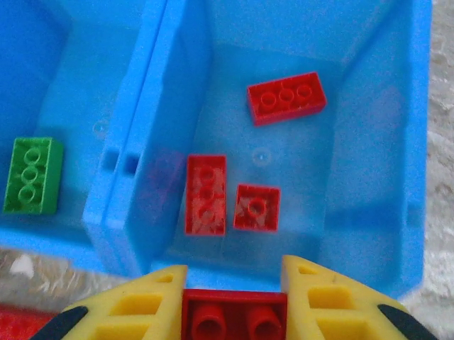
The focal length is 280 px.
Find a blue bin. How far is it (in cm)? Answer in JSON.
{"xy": [345, 164], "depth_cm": 21.6}
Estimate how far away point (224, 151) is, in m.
0.25
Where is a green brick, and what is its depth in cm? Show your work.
Pixel: (37, 159)
Edge pixels: (29, 213), (39, 137)
Apparent size = sqrt((39 - 29)^2 + (213 - 137)^2) = 77 px
Real size ≈ 6.4 cm
Distance from the camera = focal length * real size / apparent size = 280 * 6.4 / 77 = 23.3 cm
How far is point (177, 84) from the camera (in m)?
0.18
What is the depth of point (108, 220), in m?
0.13
